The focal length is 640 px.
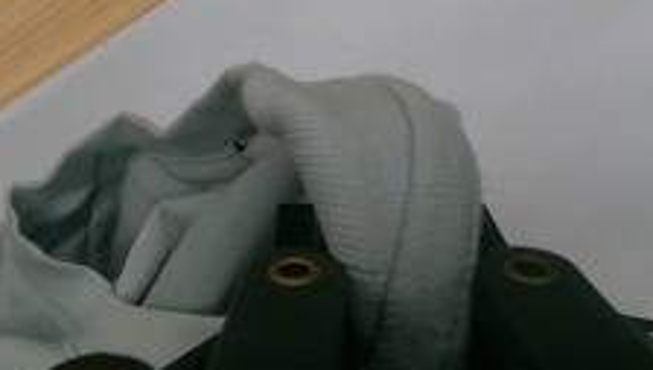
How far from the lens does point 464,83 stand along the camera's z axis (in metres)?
0.36

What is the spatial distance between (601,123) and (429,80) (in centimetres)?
9.7

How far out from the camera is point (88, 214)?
0.22 metres

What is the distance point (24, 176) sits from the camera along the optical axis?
0.35 meters

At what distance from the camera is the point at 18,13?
385 millimetres

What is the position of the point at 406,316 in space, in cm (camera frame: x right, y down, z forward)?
(1.0, 1.6, 7.9)

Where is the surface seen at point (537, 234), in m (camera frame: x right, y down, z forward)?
(0.112, 0.026, 0.342)

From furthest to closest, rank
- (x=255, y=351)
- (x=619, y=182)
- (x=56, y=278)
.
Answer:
(x=619, y=182) > (x=56, y=278) > (x=255, y=351)

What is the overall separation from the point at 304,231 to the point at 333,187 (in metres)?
0.01

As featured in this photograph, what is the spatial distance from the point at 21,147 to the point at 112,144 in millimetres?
174

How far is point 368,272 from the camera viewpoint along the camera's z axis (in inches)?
3.18

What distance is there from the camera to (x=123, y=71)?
14.08 inches

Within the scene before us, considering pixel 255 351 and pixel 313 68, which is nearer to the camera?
pixel 255 351

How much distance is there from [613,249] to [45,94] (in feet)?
1.06

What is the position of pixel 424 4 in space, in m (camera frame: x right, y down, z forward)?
(0.057, -0.106, 0.364)

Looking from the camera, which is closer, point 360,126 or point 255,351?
point 255,351

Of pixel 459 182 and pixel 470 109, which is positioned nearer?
pixel 459 182

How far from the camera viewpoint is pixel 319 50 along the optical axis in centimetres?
36.0

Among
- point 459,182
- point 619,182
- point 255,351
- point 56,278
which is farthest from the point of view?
point 619,182

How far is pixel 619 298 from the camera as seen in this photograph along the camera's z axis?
33.6cm

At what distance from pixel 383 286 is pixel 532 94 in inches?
11.89

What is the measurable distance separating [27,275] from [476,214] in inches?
6.76

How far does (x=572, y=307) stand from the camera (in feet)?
0.23
